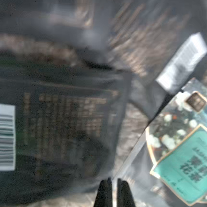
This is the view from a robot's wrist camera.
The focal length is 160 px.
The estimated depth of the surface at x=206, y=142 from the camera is 9.3 cm.
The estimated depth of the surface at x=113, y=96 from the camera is 9.2 cm.
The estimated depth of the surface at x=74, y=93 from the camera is 8.3 cm.
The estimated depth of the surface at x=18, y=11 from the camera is 6.7 cm.
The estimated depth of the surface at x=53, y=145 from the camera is 9.0 cm.
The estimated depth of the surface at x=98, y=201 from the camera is 7.5 cm.
